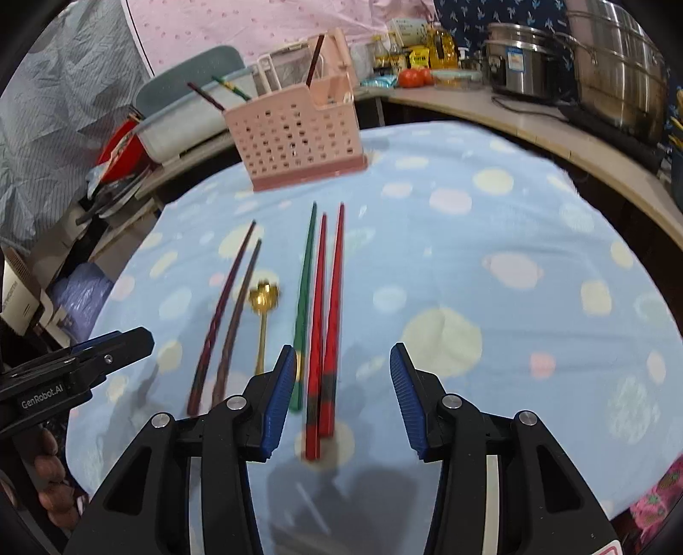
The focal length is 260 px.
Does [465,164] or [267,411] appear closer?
[267,411]

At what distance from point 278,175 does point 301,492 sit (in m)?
0.387

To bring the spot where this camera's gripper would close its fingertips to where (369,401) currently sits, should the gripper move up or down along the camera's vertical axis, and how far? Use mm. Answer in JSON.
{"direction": "down", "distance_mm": 30}

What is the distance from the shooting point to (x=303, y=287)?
0.214 meters

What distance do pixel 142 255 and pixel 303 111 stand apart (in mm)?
344

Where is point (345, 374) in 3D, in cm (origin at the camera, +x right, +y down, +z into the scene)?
(0.2, 5.4, 15.9)

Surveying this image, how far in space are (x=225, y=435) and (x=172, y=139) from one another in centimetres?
84.2

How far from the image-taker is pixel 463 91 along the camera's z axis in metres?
0.595

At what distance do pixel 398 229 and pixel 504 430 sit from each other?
0.205m

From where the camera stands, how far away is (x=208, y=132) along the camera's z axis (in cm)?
61.9

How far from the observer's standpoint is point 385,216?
0.856ft

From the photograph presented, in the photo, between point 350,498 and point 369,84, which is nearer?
point 350,498

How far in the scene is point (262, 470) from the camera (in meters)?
0.124

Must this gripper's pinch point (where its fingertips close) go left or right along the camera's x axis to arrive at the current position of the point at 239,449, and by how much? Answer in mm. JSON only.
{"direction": "left", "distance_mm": 30}

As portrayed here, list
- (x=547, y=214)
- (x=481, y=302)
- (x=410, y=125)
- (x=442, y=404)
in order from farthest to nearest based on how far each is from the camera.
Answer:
(x=410, y=125) > (x=547, y=214) > (x=481, y=302) > (x=442, y=404)

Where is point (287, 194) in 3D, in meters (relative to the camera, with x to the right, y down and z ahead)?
(-0.078, -0.131, 0.352)

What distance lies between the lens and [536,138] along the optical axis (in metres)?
0.306

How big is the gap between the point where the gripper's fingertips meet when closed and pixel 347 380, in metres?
0.033

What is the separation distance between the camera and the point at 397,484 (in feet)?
0.351

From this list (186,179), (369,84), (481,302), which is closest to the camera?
(481,302)

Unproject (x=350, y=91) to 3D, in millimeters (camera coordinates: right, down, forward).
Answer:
(10, -282, 305)

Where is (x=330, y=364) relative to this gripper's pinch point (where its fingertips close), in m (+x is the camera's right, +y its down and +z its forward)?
(-0.009, 0.012, 0.032)

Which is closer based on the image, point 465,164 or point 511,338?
point 511,338

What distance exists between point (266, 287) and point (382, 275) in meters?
0.096

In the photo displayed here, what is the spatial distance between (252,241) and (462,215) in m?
0.227

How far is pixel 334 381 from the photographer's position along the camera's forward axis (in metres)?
0.155

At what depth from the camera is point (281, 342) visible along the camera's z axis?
0.613ft
